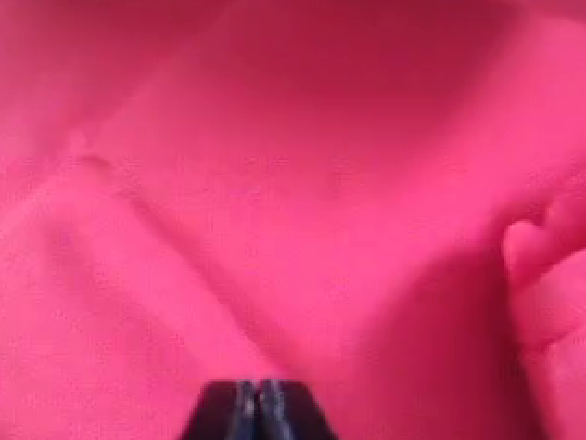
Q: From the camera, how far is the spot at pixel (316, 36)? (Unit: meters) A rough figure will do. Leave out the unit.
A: 0.21
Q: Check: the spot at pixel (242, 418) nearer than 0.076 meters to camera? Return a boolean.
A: false
